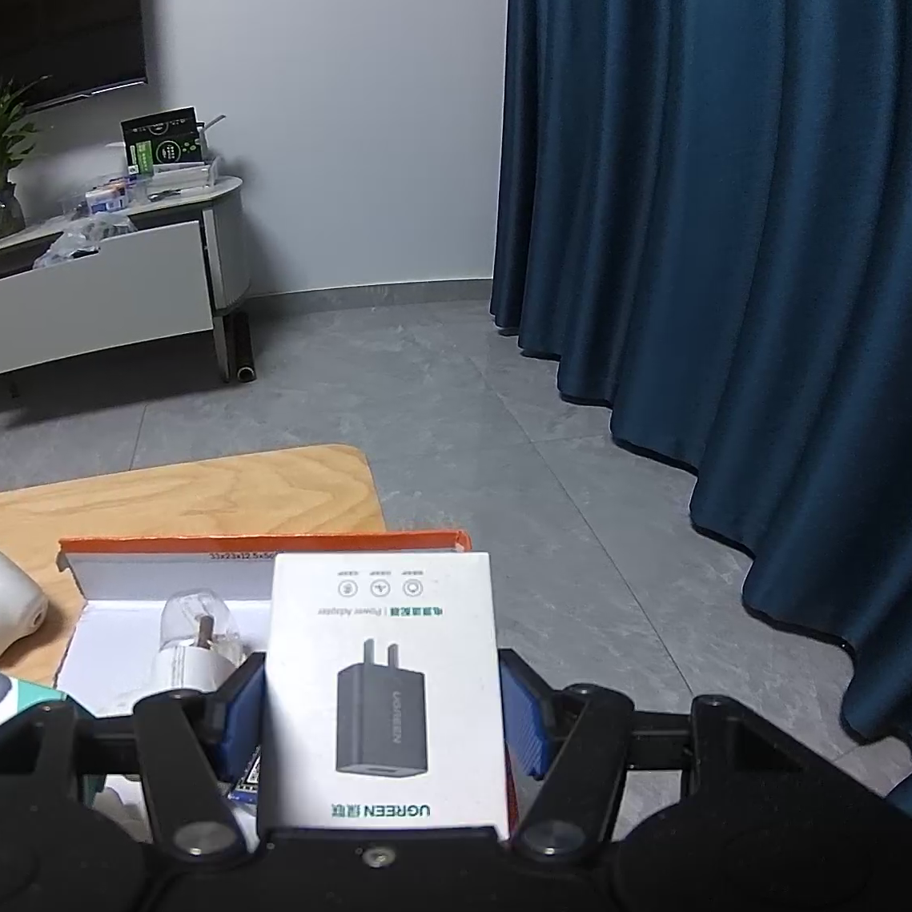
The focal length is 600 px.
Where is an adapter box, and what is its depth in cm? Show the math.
Pixel: (382, 680)
Edge pixels: (267, 687), (499, 695)
Span in the image = √((499 - 267)² + (695 - 687)²) = 232 px
True span ≈ 5.0 cm
Distance = focal length · true span / span in the image = 600 · 5.0 / 232 = 12.9 cm
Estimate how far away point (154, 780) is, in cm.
6.8
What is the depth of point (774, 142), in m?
0.570
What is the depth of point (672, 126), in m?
0.699
